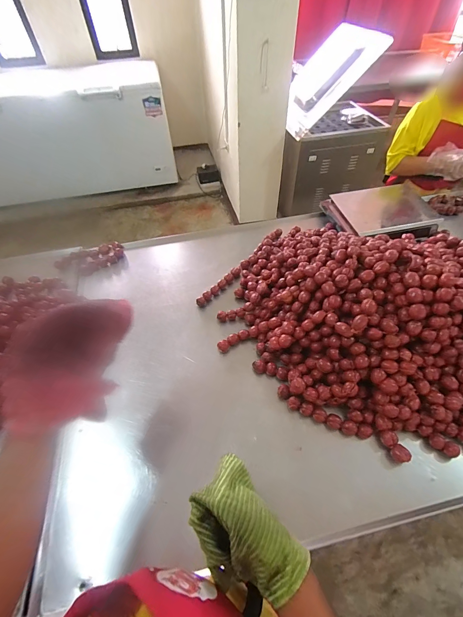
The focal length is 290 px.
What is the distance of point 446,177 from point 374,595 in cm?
173.4

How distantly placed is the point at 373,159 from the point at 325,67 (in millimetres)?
694

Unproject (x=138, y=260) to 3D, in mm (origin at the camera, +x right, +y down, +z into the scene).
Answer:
(-375, -194, 1162)

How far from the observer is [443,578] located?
1225 millimetres

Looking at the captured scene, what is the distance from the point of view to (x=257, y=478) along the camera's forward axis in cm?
74.4

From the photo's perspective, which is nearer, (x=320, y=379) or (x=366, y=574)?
(x=320, y=379)

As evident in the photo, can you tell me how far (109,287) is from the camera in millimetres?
1104

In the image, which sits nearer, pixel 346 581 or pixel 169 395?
pixel 169 395

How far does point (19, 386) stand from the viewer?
42.9cm

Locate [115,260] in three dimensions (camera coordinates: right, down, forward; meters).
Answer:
(-0.472, -0.196, 1.167)

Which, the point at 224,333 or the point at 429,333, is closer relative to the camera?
the point at 429,333

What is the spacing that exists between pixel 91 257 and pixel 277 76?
1.595m

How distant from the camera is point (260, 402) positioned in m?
0.817

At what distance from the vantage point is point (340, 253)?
0.848 metres

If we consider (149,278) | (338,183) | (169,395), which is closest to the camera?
(169,395)

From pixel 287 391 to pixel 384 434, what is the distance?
25.4cm

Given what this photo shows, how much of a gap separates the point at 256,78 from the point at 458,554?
2.674 meters

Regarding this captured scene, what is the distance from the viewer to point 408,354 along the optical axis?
721 mm

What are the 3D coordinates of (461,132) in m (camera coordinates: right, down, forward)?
(1.002, -0.767, 1.251)

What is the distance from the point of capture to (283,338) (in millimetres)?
801

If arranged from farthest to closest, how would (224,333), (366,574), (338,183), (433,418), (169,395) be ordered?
1. (338,183)
2. (366,574)
3. (224,333)
4. (169,395)
5. (433,418)

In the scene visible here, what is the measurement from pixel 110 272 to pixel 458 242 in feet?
4.101

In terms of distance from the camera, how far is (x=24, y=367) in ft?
1.435
